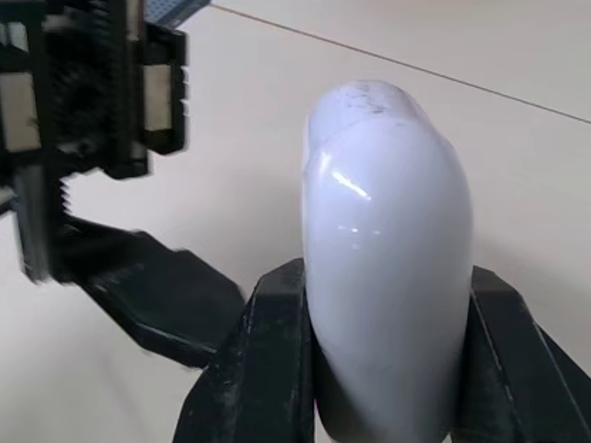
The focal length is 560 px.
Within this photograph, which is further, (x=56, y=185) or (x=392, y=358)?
(x=56, y=185)

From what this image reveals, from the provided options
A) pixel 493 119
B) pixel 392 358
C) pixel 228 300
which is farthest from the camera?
pixel 493 119

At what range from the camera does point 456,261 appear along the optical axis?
65 millimetres

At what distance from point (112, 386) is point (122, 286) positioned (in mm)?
182

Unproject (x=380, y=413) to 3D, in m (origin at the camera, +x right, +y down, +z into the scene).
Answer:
(0.011, 0.024, 0.069)

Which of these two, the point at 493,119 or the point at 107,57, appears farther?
the point at 493,119

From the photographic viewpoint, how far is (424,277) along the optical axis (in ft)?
0.205

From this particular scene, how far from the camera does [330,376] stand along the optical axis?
7.1 centimetres

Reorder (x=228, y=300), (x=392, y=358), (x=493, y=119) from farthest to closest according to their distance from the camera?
(x=493, y=119)
(x=228, y=300)
(x=392, y=358)

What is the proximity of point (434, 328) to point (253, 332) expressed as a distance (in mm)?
22

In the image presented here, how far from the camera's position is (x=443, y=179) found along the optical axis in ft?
0.210

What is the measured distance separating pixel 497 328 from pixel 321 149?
0.103 ft

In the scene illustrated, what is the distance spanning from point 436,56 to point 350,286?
0.326 meters

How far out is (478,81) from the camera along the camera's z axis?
321mm

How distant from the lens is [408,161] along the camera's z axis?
0.210 feet

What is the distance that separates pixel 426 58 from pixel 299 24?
0.531ft

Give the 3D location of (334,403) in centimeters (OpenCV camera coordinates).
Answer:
(0.5, 2.4, 7.2)

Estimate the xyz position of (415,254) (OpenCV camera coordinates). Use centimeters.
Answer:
(1.3, 0.4, 6.2)

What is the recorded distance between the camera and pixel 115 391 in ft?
0.968

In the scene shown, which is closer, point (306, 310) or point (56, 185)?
point (306, 310)

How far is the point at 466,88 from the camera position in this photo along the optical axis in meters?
0.322

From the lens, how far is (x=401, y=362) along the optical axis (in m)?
0.066
